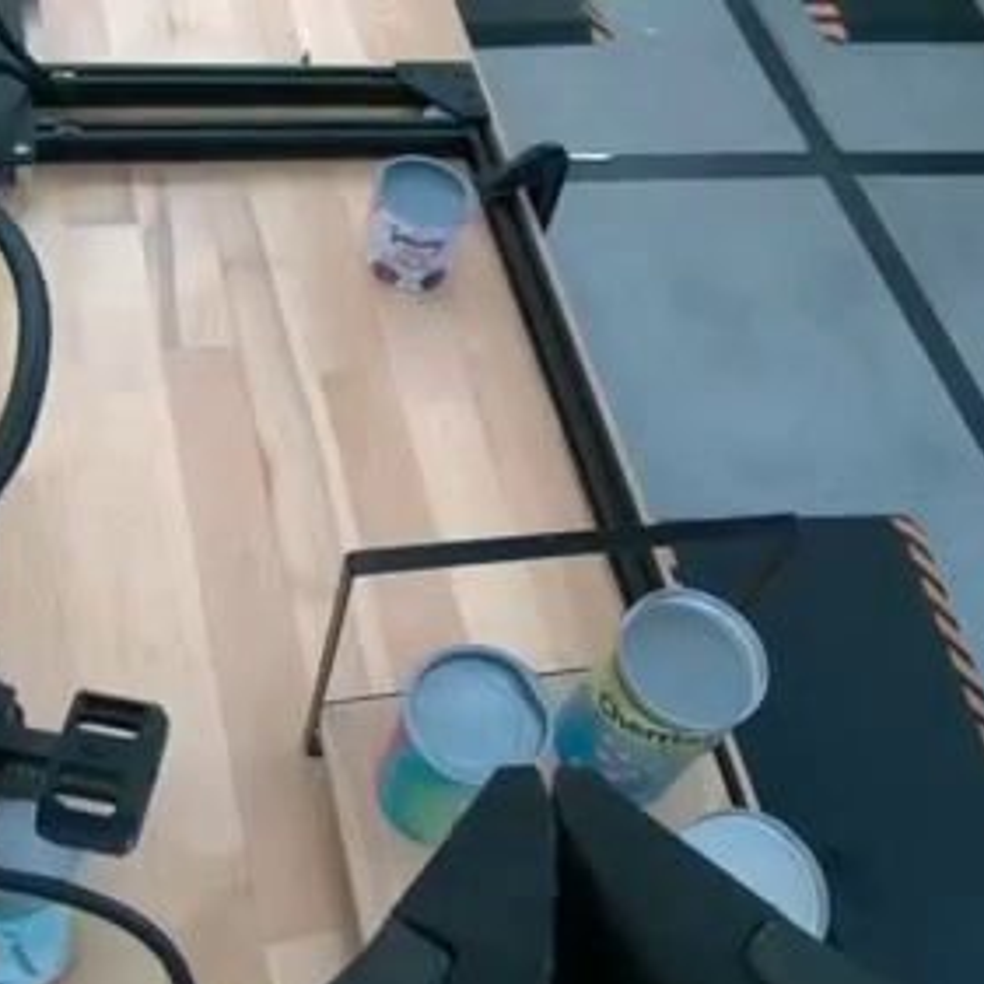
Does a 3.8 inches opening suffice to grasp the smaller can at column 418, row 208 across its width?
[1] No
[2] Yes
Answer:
2
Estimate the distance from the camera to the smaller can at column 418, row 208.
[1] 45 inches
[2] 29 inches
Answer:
2
